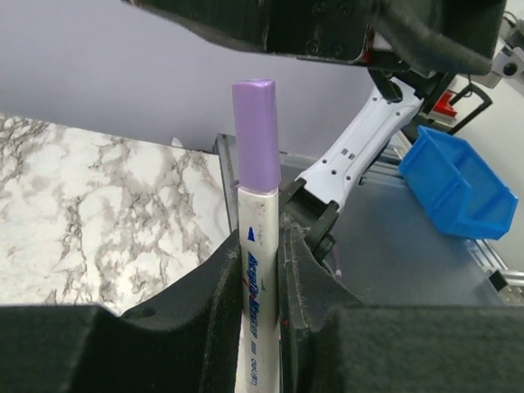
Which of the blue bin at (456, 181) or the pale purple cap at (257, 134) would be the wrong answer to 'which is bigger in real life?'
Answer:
The pale purple cap
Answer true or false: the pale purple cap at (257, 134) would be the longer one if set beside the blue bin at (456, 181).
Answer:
False
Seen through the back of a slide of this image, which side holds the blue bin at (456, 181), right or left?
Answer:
Left
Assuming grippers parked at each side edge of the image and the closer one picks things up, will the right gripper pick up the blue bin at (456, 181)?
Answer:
Yes
